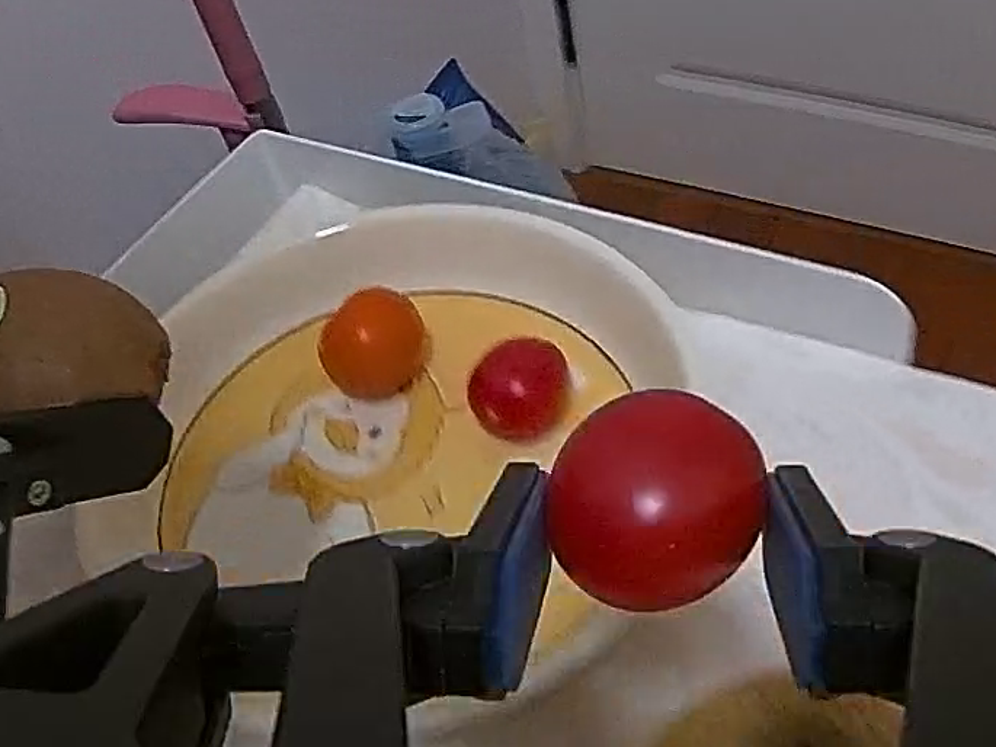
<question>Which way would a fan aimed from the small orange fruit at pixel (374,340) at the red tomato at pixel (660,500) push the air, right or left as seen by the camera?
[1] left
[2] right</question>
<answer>2</answer>
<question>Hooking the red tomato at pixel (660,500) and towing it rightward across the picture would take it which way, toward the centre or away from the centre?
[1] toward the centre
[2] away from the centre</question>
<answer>2</answer>
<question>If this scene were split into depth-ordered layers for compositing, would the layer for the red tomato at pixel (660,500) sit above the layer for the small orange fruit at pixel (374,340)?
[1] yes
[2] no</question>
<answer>1</answer>
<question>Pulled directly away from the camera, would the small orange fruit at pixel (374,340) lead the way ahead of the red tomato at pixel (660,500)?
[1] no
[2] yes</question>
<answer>2</answer>
